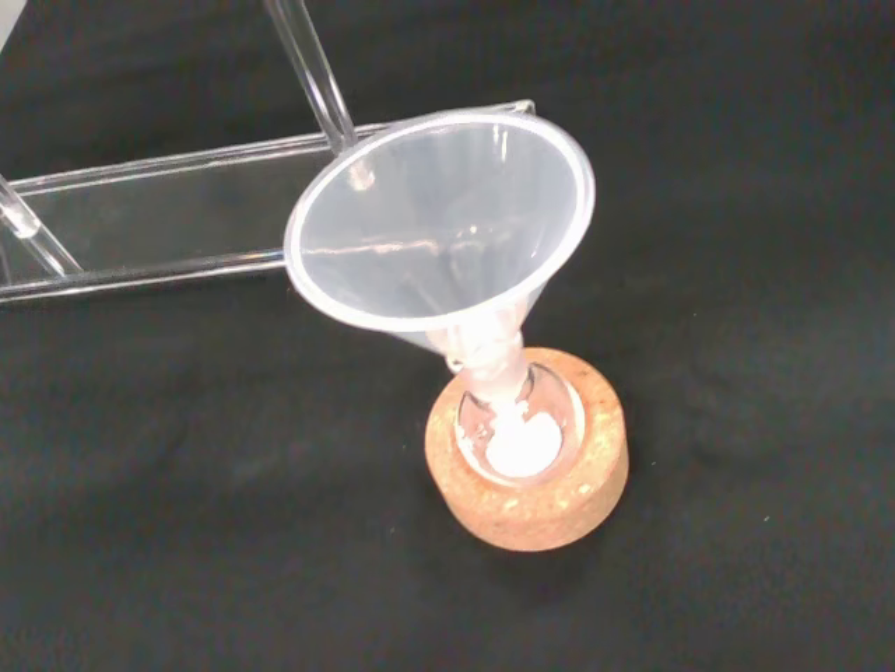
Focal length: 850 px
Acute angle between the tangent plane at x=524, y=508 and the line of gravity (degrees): 80
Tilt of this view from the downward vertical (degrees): 39
